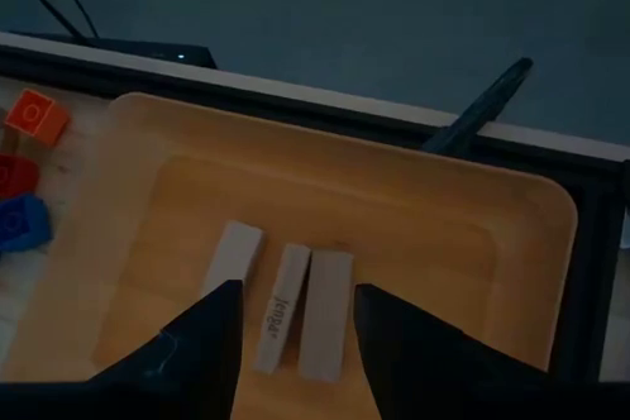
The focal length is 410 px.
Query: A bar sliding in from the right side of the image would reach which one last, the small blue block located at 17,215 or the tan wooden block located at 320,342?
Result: the small blue block
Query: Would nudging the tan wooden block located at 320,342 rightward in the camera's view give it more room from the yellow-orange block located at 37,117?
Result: yes
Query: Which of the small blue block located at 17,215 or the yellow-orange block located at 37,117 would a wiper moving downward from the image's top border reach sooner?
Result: the yellow-orange block
